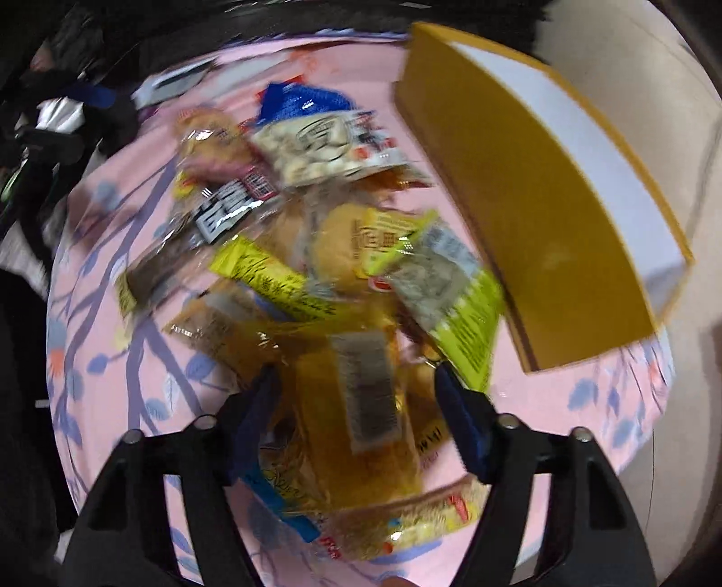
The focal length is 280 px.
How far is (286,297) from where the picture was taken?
16.3 centimetres

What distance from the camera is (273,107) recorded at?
0.647 ft

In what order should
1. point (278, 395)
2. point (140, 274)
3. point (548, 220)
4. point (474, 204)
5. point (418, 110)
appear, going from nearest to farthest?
point (278, 395) < point (548, 220) < point (140, 274) < point (474, 204) < point (418, 110)

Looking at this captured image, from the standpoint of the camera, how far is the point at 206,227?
0.161 m

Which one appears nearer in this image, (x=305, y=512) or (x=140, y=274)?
(x=305, y=512)

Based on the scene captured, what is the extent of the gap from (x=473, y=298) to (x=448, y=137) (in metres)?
0.144

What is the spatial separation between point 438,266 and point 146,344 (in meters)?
0.210

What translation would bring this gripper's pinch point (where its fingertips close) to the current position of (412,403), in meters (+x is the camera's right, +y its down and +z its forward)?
(0.030, 0.026, 0.022)

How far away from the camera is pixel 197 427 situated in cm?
6.7

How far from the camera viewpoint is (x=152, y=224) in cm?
19.4

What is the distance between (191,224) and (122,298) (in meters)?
0.076

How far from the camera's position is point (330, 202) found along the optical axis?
0.154 m

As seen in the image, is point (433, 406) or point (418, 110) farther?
point (418, 110)

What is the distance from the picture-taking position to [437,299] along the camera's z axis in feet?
0.483

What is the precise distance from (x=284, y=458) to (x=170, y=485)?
10.3cm

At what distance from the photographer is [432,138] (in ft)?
0.737

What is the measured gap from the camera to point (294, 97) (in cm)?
20.4

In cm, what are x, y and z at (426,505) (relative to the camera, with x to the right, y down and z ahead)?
(4.2, 13.0, 13.3)

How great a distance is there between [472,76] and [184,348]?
0.934 ft

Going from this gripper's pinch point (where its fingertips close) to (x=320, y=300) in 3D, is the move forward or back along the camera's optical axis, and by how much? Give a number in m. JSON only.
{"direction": "forward", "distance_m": 0.032}

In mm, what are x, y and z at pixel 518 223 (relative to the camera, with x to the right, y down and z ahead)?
(107, -48, 159)

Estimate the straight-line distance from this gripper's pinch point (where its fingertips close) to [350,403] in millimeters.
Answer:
22

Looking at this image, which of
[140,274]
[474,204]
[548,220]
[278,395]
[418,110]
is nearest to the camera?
[278,395]

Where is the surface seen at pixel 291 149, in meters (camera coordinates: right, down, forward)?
(-0.043, -0.094, 0.157)

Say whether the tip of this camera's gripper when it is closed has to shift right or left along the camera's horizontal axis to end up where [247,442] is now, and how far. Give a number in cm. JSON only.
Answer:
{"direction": "left", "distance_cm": 3.5}

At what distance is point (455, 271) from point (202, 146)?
0.213 metres

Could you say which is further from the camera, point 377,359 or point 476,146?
point 476,146
